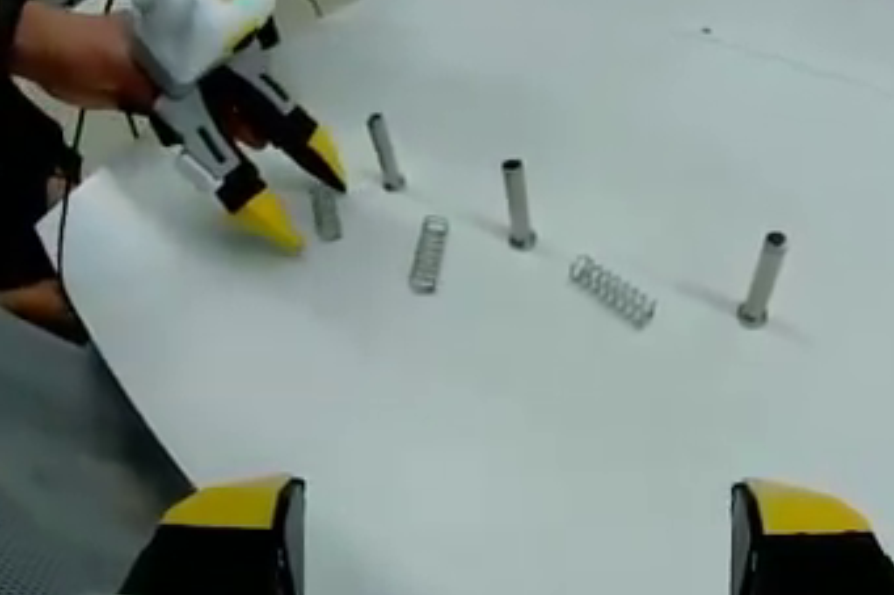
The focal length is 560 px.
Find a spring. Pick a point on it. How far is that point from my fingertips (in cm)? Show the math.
Where the fingertips would meet: at (523, 501), depth ≈ 12.5 cm
Spring: at (593, 276), depth ≈ 30.5 cm
Forward = object depth - fingertip depth = 30.5 - 12.5 = 18.0 cm
Right of the fingertips ≈ 4.4 cm
Down from the fingertips ≈ -4.6 cm
Total distance = √(forward² + right² + down²) = √(18.0² + 4.4² + (-4.6)²) = 19.1 cm
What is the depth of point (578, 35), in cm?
54.5
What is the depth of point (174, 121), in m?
0.276
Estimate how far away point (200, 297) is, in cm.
33.6
